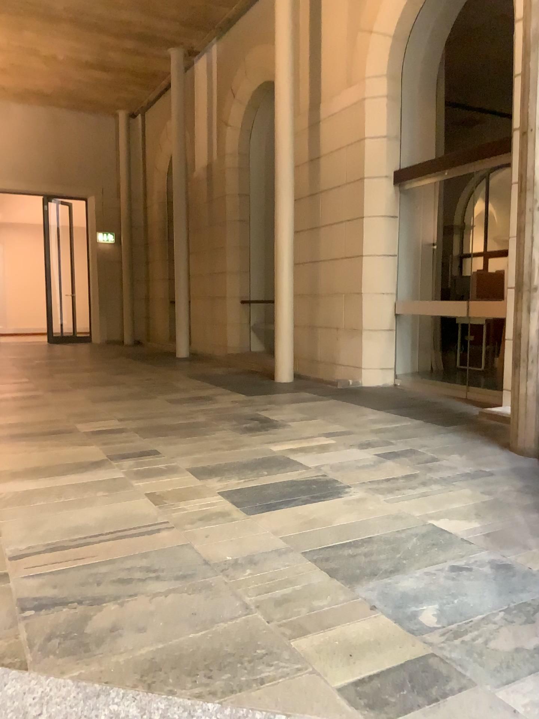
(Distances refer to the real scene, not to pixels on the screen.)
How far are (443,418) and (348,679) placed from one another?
10.3ft

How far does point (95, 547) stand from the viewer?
2.12 meters

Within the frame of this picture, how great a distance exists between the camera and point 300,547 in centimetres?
213

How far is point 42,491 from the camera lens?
2730mm

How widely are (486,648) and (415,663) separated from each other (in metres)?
0.20

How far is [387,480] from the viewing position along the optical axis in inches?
115

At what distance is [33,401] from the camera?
16.1ft

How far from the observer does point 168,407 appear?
477cm

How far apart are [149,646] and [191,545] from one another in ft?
2.08

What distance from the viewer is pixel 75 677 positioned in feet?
4.61

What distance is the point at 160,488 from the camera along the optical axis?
279cm

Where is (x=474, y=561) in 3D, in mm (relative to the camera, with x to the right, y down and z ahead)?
(690, 703, 2008)

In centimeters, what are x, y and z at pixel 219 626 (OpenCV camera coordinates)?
(-13, 74, 162)

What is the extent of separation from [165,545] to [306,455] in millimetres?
1389

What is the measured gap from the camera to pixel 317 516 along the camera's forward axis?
244 cm

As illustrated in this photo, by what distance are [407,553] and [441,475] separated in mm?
985

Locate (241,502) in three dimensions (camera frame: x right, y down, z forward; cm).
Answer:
(-12, 66, 261)
